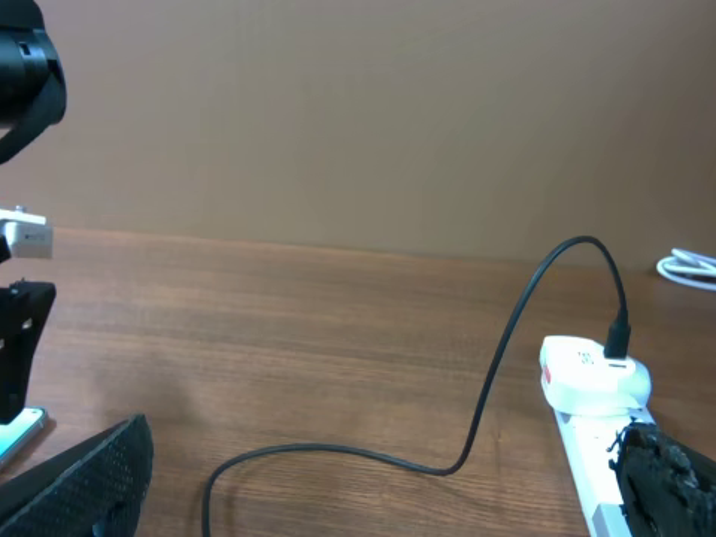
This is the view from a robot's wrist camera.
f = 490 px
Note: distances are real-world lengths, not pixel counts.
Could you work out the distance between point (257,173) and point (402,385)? 13.8 inches
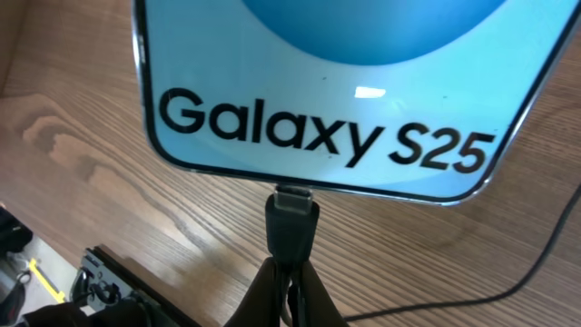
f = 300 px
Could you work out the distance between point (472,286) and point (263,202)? 9.3 inches
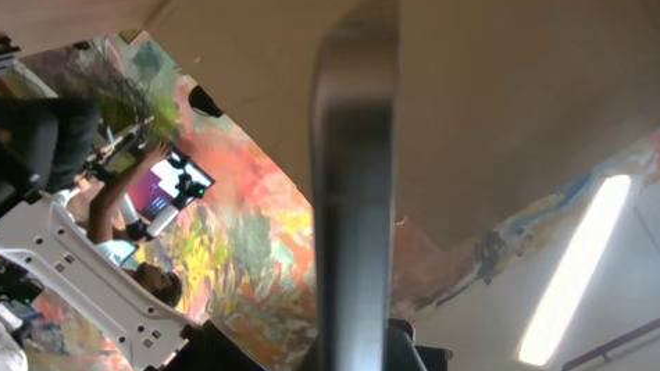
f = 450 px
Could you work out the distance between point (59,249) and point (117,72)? 81.7 inches
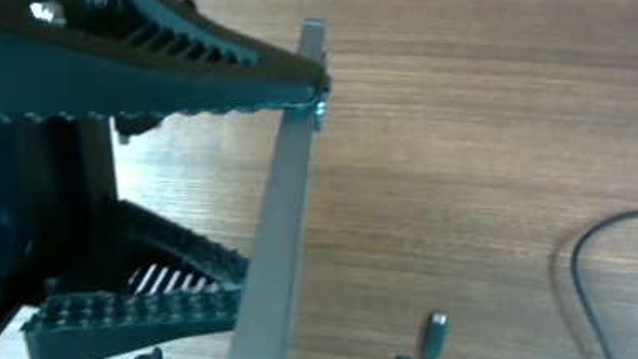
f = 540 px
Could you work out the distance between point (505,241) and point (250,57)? 12.3 inches
